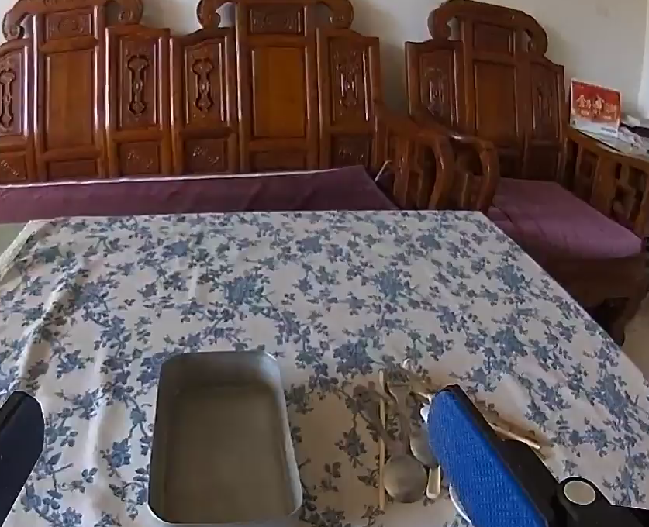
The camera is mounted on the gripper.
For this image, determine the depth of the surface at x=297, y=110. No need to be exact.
Somewhere near 1524 mm.
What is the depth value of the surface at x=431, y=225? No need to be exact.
Its depth is about 965 mm.
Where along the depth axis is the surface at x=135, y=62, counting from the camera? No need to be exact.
Maybe 1380 mm.
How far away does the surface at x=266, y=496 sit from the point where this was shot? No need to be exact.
I'd estimate 393 mm.
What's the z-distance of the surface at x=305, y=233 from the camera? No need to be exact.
Maybe 883 mm.
